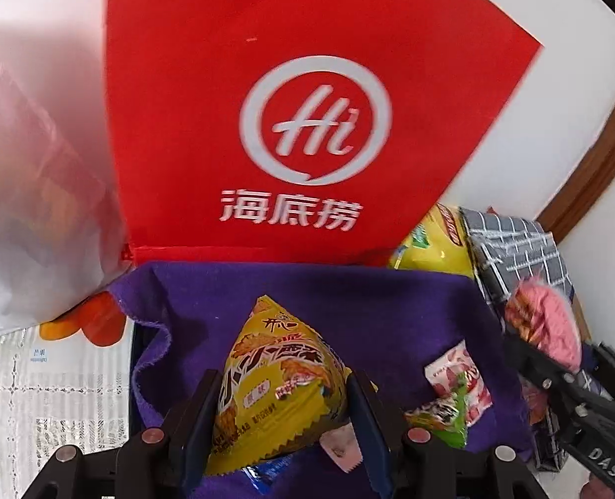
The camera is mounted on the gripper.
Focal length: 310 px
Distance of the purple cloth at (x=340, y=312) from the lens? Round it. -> 26 cm.
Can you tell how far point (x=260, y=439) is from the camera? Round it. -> I'd say 8 cm.
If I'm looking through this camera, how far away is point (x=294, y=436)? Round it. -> Estimated at 8 cm.
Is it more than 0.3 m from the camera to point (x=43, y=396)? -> No.
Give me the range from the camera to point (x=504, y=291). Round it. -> Roughly 28 cm.
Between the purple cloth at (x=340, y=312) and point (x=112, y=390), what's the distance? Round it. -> Looks like 19 cm.
